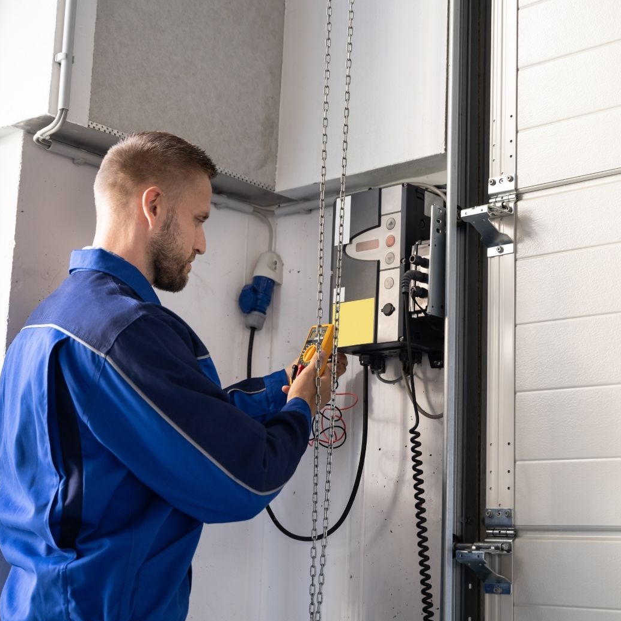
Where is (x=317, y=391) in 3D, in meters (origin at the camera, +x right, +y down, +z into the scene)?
(0.02, 0.20, 2.14)

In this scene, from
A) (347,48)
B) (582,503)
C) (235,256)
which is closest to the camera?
(582,503)

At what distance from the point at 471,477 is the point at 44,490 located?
1.16 m

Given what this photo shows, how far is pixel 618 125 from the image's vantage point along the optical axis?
218 cm

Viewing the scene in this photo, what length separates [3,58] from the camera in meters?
2.57

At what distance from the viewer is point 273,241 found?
321cm

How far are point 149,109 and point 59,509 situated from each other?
1.43 m

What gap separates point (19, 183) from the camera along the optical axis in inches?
95.5

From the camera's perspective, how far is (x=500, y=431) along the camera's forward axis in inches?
88.4

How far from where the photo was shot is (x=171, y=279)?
2084 mm

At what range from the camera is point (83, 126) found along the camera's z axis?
2.45 m

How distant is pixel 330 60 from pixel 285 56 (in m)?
0.26

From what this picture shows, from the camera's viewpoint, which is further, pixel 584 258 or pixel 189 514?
pixel 584 258

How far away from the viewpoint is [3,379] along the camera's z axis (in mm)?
1988

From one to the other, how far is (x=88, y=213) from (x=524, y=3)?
143 centimetres

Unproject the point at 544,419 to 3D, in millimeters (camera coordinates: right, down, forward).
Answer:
(605, 281, 2178)

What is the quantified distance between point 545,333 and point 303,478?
1.07 metres

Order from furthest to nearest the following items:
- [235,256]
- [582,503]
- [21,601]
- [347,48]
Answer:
[235,256]
[347,48]
[582,503]
[21,601]

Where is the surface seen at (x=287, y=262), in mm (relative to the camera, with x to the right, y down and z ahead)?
(-85, -179, 3150)

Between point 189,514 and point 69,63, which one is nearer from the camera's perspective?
point 189,514

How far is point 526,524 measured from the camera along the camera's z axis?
215 centimetres

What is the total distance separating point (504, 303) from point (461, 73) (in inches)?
28.6
